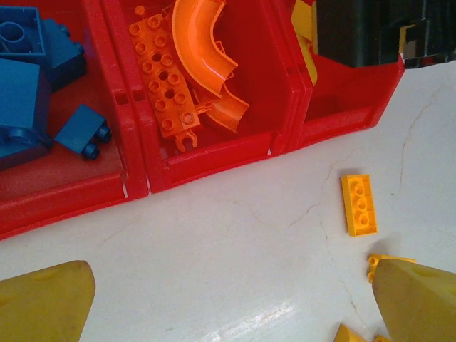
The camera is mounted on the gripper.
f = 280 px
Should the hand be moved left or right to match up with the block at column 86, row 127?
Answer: left
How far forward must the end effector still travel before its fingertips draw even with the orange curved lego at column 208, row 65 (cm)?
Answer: 15.8
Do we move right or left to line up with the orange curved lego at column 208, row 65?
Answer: left
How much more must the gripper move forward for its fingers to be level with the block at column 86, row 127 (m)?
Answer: 0.113
